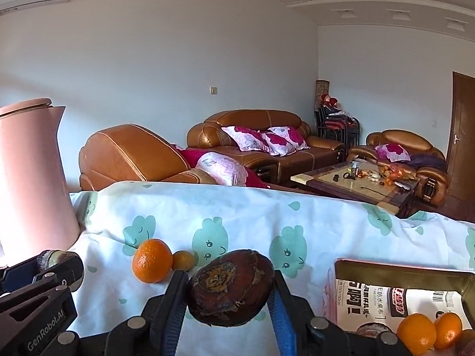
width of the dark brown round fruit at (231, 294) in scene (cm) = 4.2
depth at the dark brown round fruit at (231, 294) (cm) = 9.6
